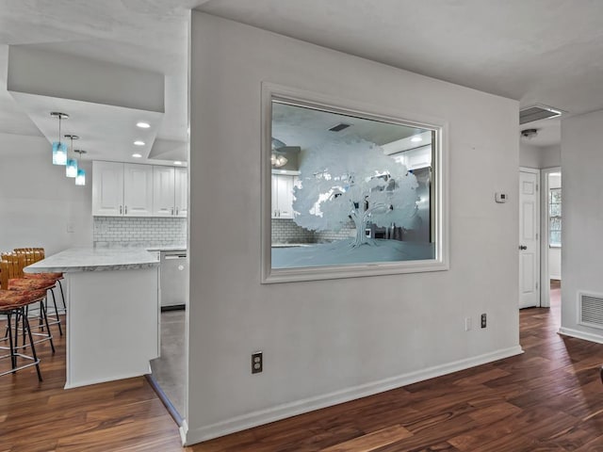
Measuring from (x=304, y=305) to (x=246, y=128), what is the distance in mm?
1234

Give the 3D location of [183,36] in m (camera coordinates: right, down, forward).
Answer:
(-0.79, -1.26, 2.42)

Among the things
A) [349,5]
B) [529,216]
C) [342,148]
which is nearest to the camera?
[349,5]

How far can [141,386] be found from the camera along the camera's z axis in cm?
285

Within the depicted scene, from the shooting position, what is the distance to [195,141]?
213 cm

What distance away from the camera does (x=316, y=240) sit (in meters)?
2.60

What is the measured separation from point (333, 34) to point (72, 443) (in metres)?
2.93

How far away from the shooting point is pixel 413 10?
83.2 inches

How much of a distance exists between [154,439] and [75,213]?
4.18m

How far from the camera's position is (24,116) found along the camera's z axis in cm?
416

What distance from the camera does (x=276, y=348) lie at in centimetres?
238

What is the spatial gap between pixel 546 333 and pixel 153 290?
4359 mm

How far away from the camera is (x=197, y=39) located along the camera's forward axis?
2127mm

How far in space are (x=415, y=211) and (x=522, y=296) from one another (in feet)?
12.1

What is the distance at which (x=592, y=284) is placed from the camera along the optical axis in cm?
402

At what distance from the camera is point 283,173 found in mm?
2459

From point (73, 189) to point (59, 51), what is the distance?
3015 millimetres

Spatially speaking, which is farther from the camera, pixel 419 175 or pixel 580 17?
pixel 419 175

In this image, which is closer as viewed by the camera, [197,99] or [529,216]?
[197,99]

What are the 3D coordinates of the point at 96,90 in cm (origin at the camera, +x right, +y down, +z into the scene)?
(-165, -109, 292)

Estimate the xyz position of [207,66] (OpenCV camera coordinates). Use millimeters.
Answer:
(-558, -951, 2164)

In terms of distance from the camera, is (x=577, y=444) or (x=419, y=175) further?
(x=419, y=175)

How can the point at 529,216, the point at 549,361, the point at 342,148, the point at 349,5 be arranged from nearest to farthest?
the point at 349,5 → the point at 342,148 → the point at 549,361 → the point at 529,216
